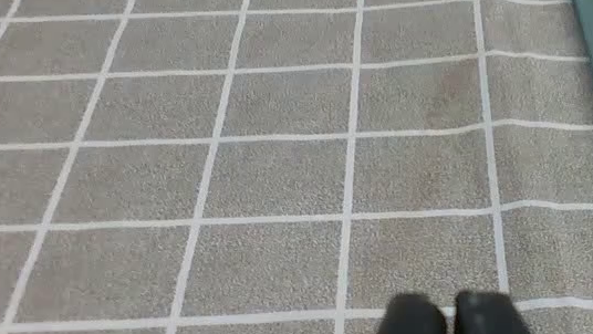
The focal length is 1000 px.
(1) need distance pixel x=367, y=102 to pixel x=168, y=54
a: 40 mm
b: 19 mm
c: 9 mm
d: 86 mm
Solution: d: 86 mm
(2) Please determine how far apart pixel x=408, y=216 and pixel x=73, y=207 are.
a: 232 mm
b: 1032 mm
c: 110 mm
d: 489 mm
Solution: c: 110 mm
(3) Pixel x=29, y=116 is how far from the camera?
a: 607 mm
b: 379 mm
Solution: b: 379 mm
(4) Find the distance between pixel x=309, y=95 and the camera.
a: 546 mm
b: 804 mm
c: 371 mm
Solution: c: 371 mm
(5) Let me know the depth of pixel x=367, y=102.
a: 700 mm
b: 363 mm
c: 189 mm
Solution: b: 363 mm
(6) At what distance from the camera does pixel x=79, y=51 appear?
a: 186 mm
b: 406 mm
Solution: b: 406 mm
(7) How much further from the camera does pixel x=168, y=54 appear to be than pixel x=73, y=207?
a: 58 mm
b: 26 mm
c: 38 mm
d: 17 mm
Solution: a: 58 mm
